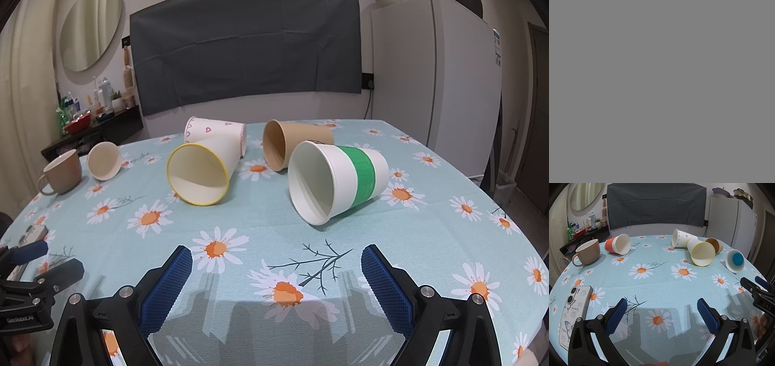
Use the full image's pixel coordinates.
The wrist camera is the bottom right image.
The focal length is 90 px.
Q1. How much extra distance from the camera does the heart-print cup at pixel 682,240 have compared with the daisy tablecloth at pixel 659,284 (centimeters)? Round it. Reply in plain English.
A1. About 11 centimeters.

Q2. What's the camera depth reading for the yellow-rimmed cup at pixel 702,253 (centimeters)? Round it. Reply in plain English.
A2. Its depth is about 24 centimeters.

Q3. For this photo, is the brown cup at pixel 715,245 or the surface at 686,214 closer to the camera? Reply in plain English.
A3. The brown cup at pixel 715,245 is nearer.

